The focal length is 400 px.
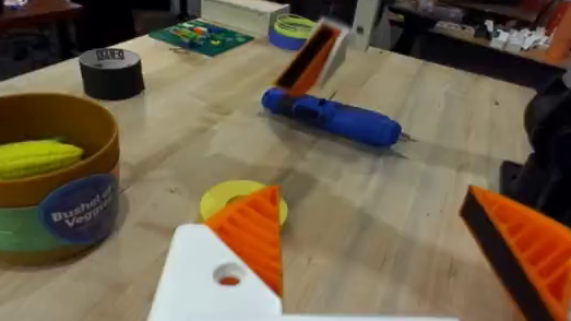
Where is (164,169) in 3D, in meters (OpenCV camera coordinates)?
(-0.141, 0.011, 0.462)

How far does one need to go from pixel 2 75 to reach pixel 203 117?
2646 mm

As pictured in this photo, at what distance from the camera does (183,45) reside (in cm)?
80.8

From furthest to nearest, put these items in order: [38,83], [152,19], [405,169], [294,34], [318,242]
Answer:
[152,19] → [294,34] → [38,83] → [405,169] → [318,242]

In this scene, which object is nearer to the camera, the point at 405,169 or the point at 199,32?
the point at 405,169

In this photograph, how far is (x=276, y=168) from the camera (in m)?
0.49

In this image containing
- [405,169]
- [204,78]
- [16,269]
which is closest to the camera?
[16,269]

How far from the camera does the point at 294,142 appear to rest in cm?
55.2

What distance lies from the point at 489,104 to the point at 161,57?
0.62 meters

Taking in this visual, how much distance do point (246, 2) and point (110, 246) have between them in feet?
2.44

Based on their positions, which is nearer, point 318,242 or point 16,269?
point 16,269

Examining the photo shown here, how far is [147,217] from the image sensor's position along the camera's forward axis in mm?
393

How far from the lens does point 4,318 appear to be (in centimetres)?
28.6

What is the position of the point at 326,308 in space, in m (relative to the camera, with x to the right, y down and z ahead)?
(0.035, 0.125, 0.332)

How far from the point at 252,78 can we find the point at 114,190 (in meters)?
0.42

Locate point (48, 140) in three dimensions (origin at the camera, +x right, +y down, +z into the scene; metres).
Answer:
(-0.212, -0.018, 0.354)

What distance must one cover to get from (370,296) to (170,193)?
231mm

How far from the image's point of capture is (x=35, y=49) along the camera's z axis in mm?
2955

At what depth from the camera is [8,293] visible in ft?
1.00

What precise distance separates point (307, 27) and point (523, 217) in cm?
80.7

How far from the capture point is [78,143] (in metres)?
0.39

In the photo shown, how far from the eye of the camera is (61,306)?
300 mm

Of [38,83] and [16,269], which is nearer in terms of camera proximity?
[16,269]
